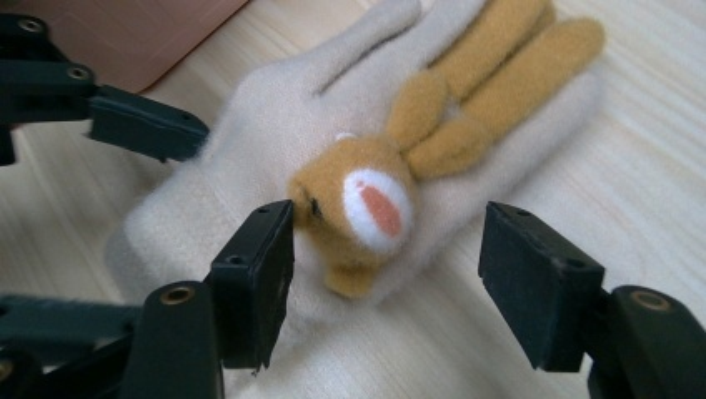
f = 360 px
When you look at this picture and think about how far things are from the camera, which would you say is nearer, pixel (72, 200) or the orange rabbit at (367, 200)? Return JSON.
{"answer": "orange rabbit at (367, 200)"}

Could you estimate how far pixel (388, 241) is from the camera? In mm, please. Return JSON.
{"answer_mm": 110}

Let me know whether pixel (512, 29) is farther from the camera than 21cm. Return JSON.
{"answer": false}

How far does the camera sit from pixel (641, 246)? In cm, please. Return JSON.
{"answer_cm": 12.8}

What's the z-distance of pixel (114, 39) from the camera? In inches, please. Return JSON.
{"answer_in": 6.2}

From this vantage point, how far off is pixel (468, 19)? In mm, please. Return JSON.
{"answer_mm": 141}

